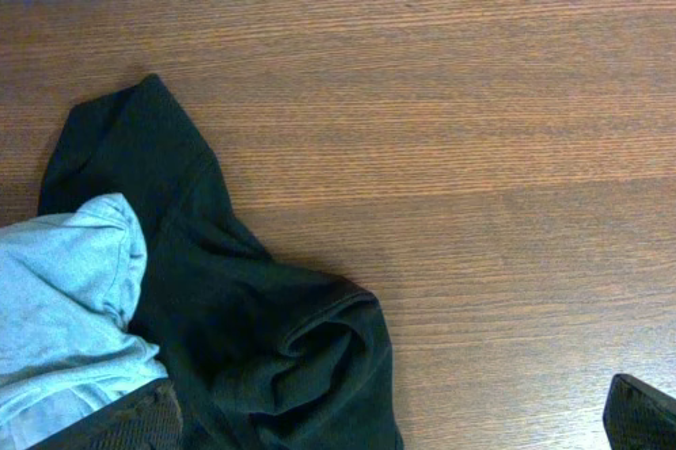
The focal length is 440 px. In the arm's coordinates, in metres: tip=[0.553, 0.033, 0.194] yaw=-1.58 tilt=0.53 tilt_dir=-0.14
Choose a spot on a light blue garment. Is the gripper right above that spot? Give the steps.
Light blue garment: at (56, 361)
Spot straight below the gripper: (373, 320)
Offset right in the picture ≈ -0.172 m
Offset up in the picture ≈ -0.022 m
Picture right, in the arm's axes = (cos(yaw), sin(yaw)) = (cos(-1.58), sin(-1.58)) = (-0.009, -1.000)
Picture up, in the arm's axes = (-sin(yaw), cos(yaw)) = (1.000, -0.009)
Move = offset right × picture right + offset up × picture up = -0.172 × (-0.009, -1.000) + (-0.022) × (1.000, -0.009) = (-0.020, 0.172) m
Goal = tip + move = (0.553, 0.033) + (-0.020, 0.172) = (0.533, 0.205) m
Length of the move = √((-0.020)² + 0.172²) = 0.173 m
Lined up (within 0.02 m)? 0.173 ≥ 0.02, so no
